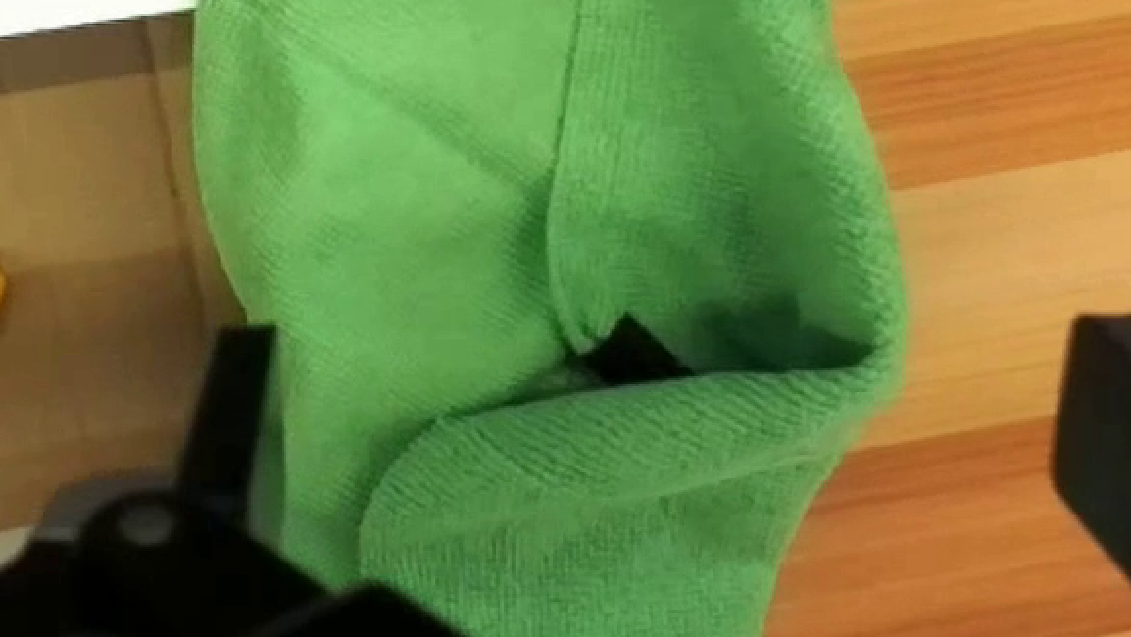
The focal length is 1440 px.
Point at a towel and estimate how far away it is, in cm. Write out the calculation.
Pixel: (543, 191)
Edge pixels: (229, 276), (879, 167)
Span in the image = √((879 − 229)² + (276 − 167)²) = 659 px
True span ≈ 12.1 cm
Depth = focal length × true span / span in the image = 1440 × 12.1 / 659 = 26.4 cm
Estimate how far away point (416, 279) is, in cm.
27.3
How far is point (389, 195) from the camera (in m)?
0.274
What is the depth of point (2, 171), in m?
0.388
